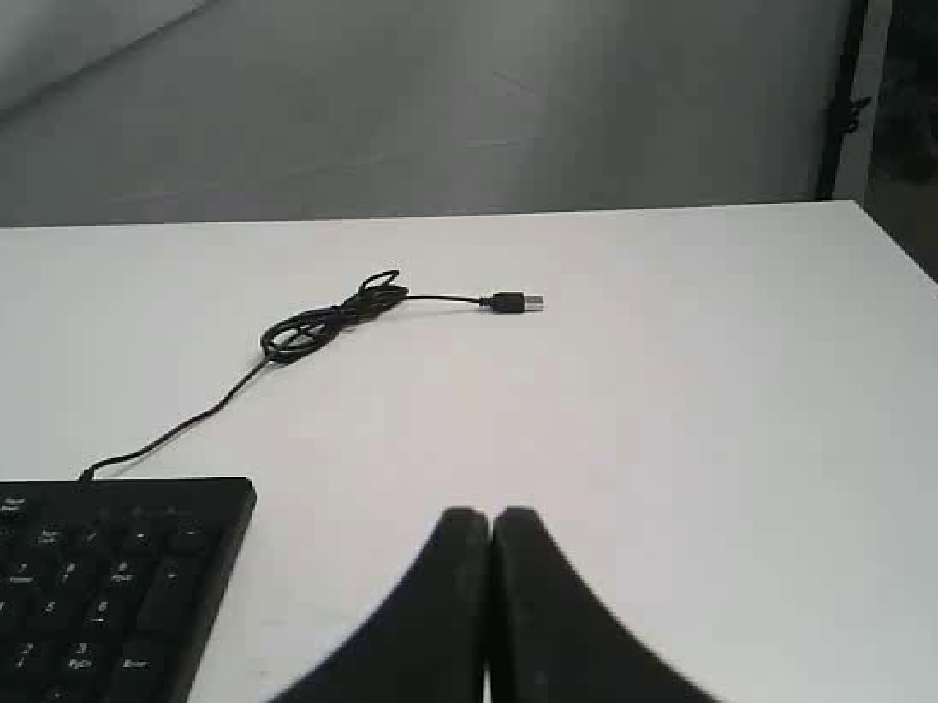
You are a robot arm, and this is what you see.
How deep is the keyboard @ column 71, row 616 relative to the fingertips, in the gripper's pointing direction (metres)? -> 0.145 metres along the approach axis.
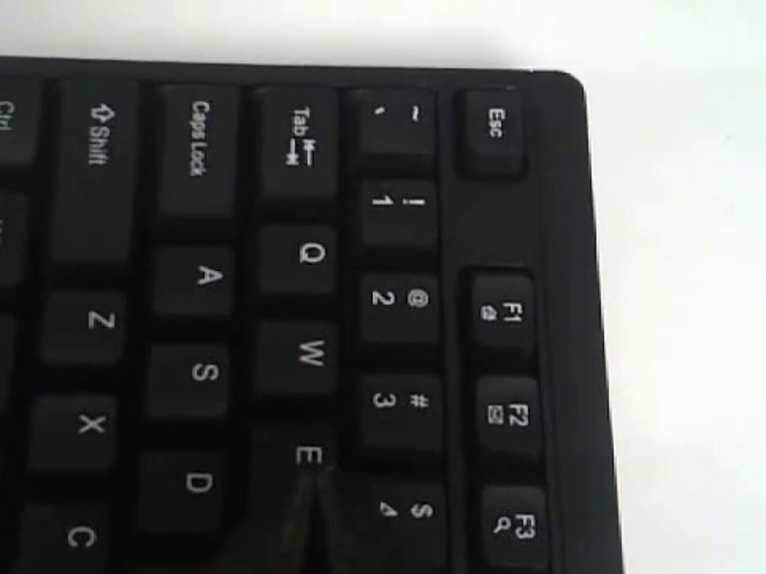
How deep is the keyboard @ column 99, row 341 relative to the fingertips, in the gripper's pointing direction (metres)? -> 0.033 metres along the approach axis.
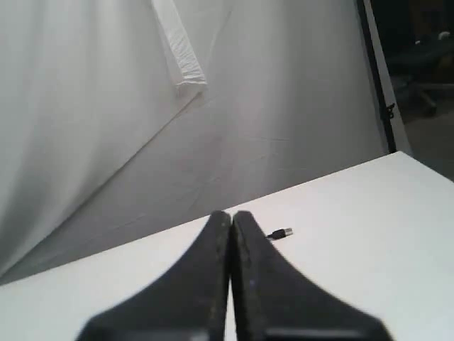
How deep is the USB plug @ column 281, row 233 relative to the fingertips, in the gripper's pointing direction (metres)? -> 0.354 metres along the approach axis.
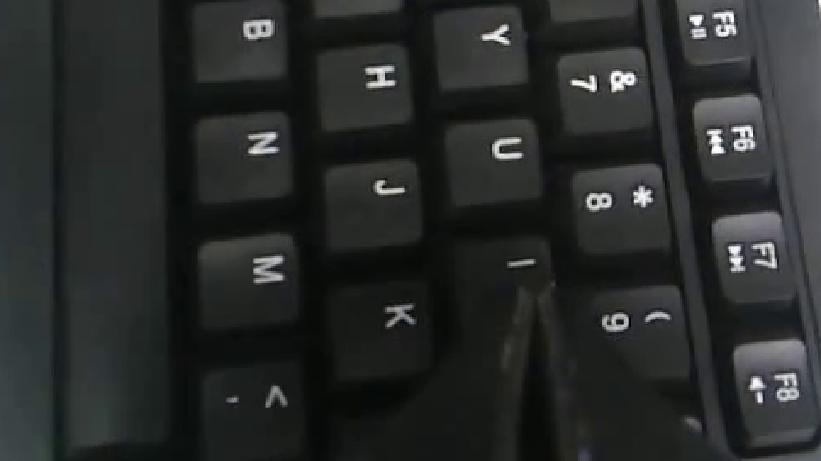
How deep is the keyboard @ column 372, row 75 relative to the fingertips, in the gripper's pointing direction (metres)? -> 0.029 metres along the approach axis.
